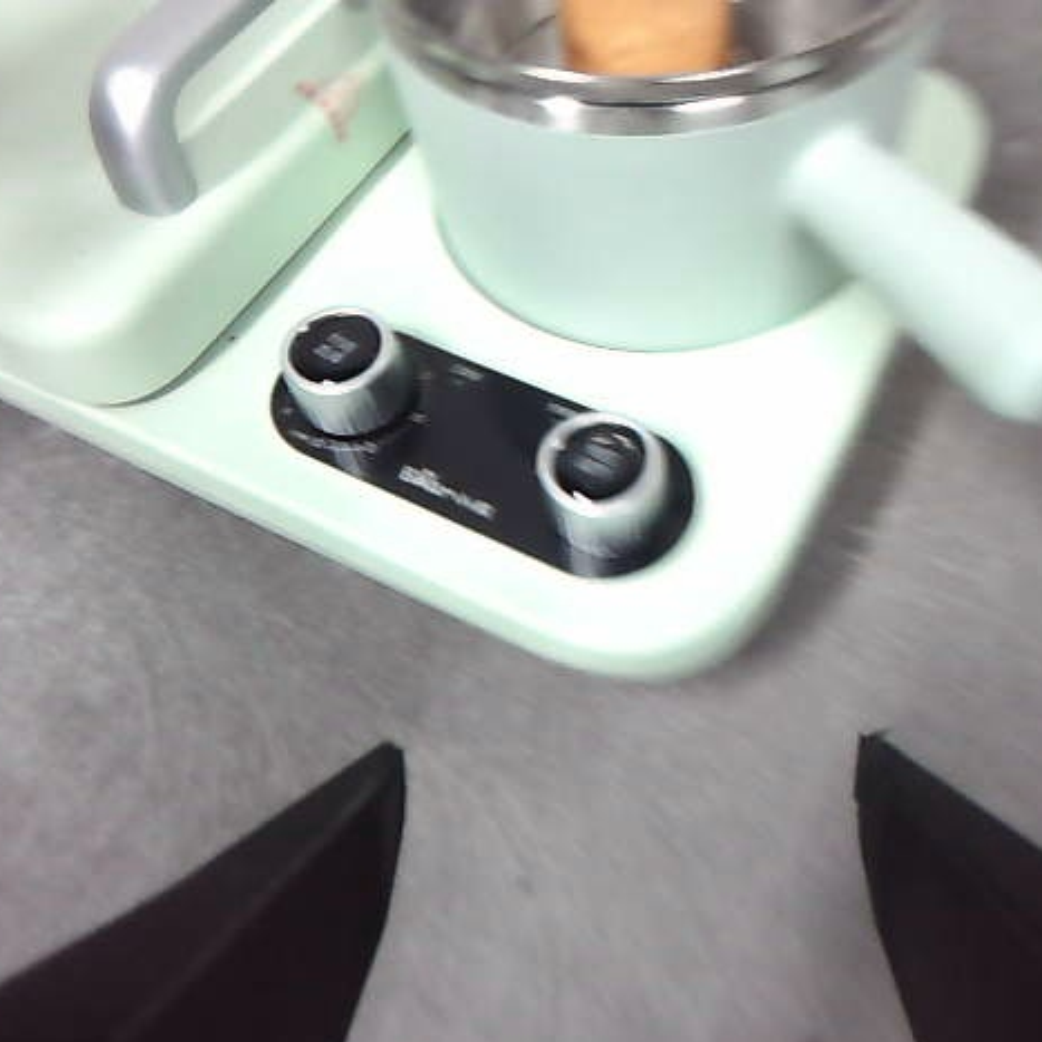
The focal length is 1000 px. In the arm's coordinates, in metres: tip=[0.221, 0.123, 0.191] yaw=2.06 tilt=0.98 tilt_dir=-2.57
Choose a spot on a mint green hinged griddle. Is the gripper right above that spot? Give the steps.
Mint green hinged griddle: at (175, 235)
Going straight down, the gripper lands at: (698, 1016)
Offset right in the image ≈ -0.142 m
Offset up in the image ≈ 0.192 m
Image right, in the arm's axes = (cos(yaw), sin(yaw)) = (cos(2.06), sin(2.06)) = (-0.470, 0.883)
Image up, in the arm's axes = (-sin(yaw), cos(yaw)) = (-0.883, -0.470)
Move = offset right × image right + offset up × image up = -0.142 × (-0.470, 0.883) + 0.192 × (-0.883, -0.470) = (-0.103, -0.216) m
Target = tip + move = (0.221, 0.123) + (-0.103, -0.216) = (0.118, -0.093) m
Length of the move = √((-0.103)² + (-0.216)²) = 0.239 m
Lined up (within 0.02 m)? 0.239 ≥ 0.02, so no
